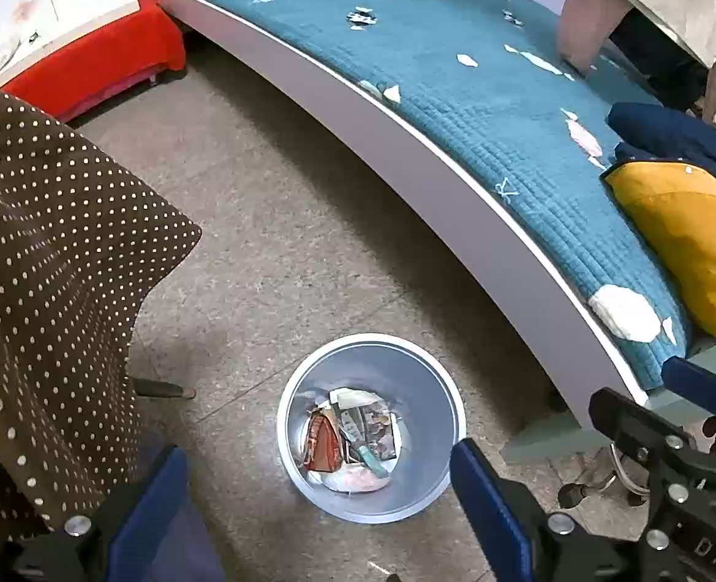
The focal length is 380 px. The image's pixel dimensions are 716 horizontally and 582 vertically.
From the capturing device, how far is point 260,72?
2.534 feet

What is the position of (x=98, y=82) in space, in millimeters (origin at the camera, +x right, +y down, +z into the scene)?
(-854, -775, 942)

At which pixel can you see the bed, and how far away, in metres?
[499, 117], 0.516 metres

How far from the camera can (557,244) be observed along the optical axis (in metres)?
0.42

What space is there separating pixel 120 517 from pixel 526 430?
805 mm

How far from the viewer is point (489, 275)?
1.735 ft

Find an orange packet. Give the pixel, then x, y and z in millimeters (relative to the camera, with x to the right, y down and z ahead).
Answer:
[322, 441], at (-58, 256, 611)

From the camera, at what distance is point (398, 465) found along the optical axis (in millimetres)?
618

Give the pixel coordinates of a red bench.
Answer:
(99, 57)

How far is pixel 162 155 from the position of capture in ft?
3.21

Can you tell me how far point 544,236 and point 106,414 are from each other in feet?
1.59

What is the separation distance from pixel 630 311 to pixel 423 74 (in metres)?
0.47

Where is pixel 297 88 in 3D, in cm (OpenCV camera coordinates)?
(-11.1, -41.8, 69.2)

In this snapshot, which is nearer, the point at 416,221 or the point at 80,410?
the point at 80,410

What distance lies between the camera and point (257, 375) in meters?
0.72

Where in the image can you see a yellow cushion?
(708, 247)

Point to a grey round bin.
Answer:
(369, 342)

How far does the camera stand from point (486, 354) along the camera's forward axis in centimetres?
80.5

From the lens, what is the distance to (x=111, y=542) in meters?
0.05

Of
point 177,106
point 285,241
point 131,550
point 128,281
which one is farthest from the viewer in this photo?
point 177,106

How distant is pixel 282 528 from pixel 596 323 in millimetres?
618

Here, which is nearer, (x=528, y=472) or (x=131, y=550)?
(x=131, y=550)

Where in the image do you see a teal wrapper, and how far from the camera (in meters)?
(367, 457), 0.611 meters
